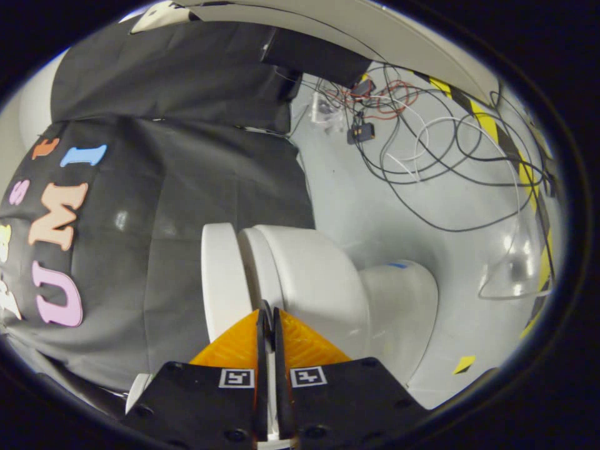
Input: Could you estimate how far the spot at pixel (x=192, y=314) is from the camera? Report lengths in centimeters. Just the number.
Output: 53.0
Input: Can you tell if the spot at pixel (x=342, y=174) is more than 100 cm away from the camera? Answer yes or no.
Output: No
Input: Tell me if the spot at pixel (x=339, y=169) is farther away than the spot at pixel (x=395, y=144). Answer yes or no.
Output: Yes
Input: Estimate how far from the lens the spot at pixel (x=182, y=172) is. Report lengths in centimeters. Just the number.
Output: 71.1
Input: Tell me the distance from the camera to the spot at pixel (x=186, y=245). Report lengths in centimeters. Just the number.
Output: 61.8
